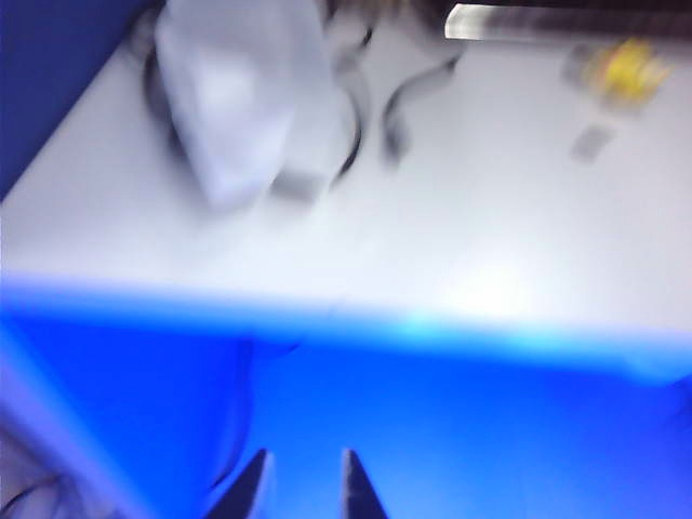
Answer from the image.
Prompt: Horizontal alignment with the doll @ [627, 67] requires moving which way, left or right? Tell me briefly.
Response: Right, judging by the image.

Prompt: How far do you have to raise or lower the gripper, in its own frame, to point straight at the doll @ [627, 67]? Answer in a sentence.
Response: You need 26 millimeters up.

Prompt: Forward gap along the approach axis between gripper tips and the doll @ [627, 67]? Tell me briefly.
Response: Around 336 millimeters forward.

